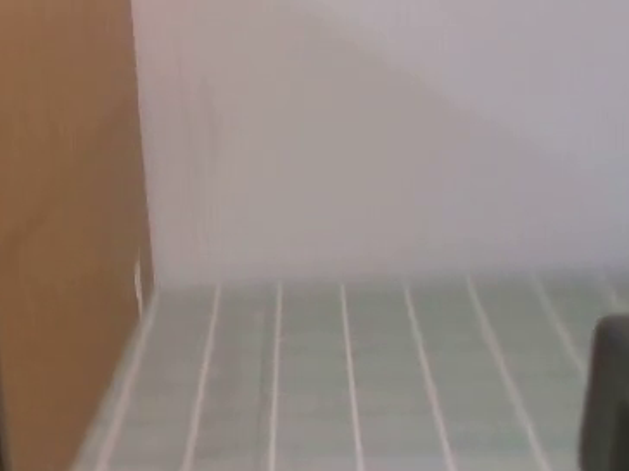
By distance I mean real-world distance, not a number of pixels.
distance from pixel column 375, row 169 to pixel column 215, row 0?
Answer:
162 mm
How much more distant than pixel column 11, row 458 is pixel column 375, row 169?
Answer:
266 mm
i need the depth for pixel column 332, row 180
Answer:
739 mm
